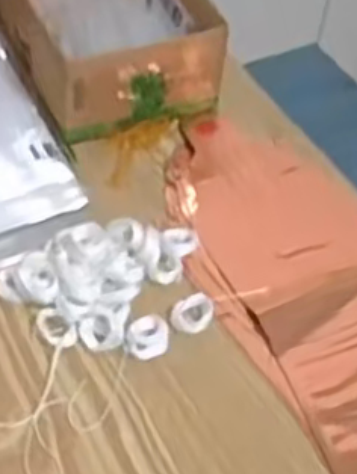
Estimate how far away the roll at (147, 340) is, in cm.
54.1
